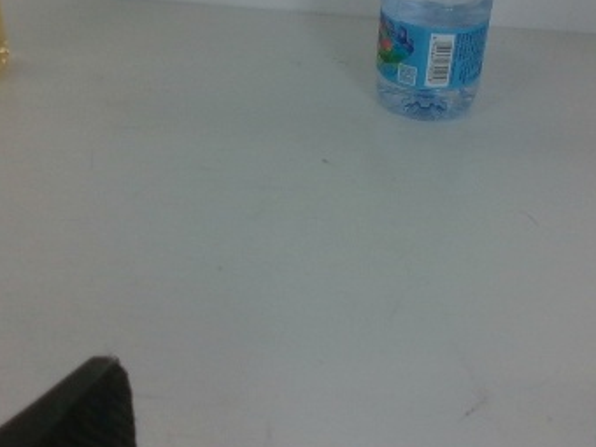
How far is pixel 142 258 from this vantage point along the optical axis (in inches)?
14.09

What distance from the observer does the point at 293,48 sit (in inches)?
22.15

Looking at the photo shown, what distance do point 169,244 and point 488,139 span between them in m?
0.205

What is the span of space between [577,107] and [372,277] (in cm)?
23.5

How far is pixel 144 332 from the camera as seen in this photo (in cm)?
31.9

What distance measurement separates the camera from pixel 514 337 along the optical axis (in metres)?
0.323

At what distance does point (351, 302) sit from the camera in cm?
33.8

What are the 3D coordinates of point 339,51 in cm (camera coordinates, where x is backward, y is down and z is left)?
(-56.0, -12.2, -2.9)

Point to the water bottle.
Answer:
(437, 13)

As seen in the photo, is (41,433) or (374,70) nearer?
(41,433)

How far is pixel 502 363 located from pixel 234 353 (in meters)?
0.105

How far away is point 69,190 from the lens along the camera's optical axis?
400 mm

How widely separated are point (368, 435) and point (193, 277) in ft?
0.362

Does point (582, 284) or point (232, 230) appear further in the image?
point (232, 230)

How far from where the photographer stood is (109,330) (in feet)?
1.048

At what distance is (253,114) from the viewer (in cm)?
47.5

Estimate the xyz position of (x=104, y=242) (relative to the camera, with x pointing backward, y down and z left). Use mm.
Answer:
(-367, 9, 89)

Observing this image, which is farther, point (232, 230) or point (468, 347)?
point (232, 230)
